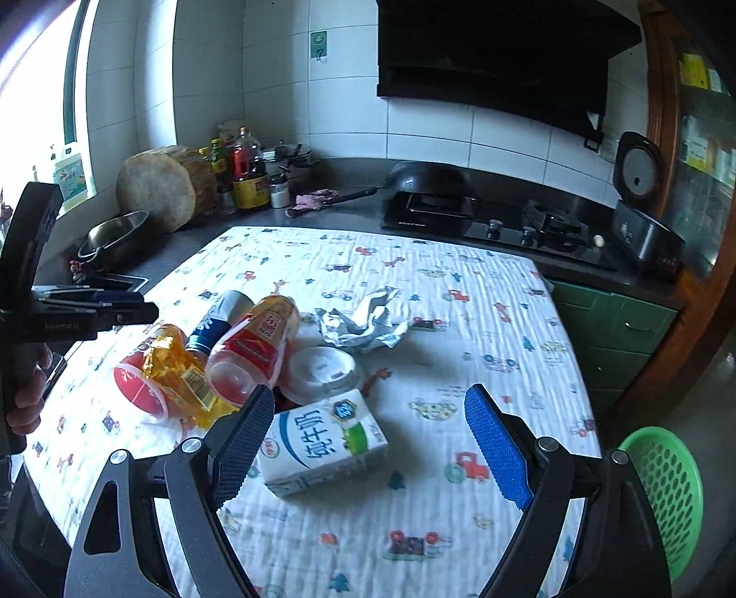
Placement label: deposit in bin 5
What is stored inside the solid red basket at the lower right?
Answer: The basket at the lower right is green and perforated rather than solid red.
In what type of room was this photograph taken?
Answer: A kitchen
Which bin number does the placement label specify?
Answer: Bin 5
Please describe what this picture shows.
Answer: A gripper with blue-lined jaws faces a group of empty-looking containers, a carton and crumpled wrapping on a patterned cloth, with a stove and dark counter behind them.
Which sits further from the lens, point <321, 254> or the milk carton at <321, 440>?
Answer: point <321, 254>
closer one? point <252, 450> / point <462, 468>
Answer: point <252, 450>
